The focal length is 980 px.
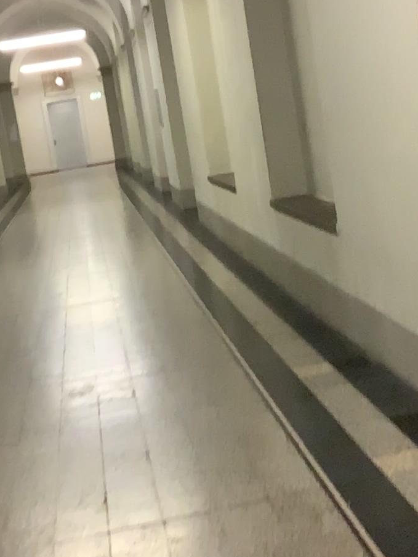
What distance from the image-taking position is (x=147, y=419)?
480 cm

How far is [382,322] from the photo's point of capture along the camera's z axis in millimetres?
4849

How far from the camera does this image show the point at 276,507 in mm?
3621

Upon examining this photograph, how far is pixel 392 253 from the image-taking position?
4520 millimetres

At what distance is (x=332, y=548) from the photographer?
324 cm

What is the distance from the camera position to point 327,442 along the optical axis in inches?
163

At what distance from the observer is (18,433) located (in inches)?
191

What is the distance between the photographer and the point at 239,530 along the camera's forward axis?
3475mm
